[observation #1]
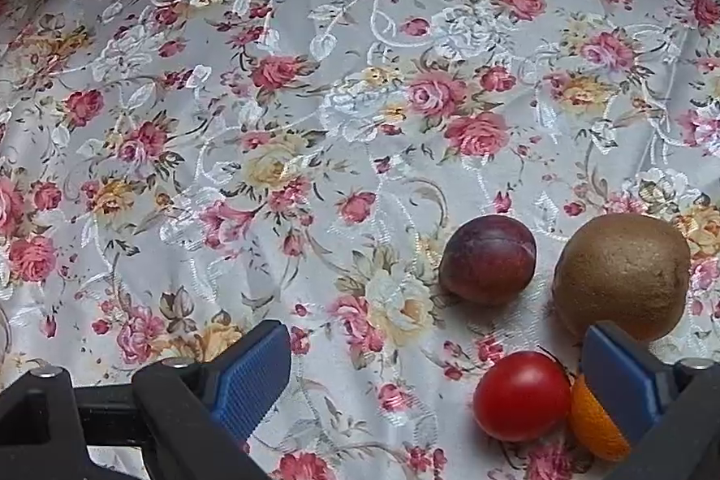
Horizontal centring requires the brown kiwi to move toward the left.
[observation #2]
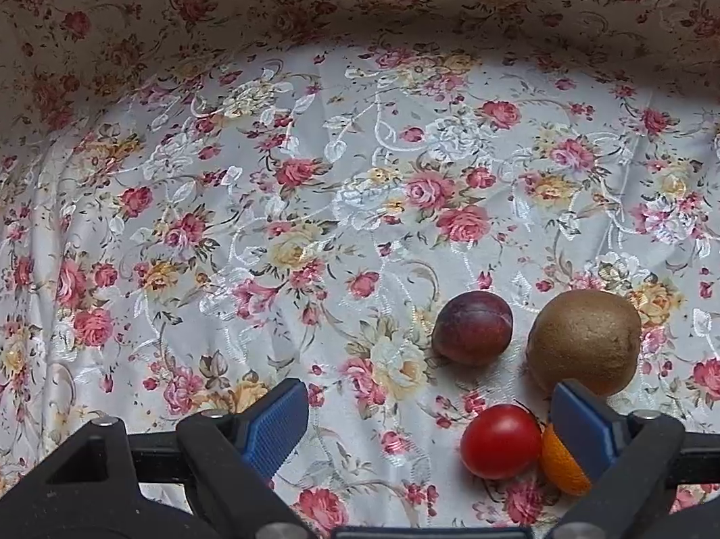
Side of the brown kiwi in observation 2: right.
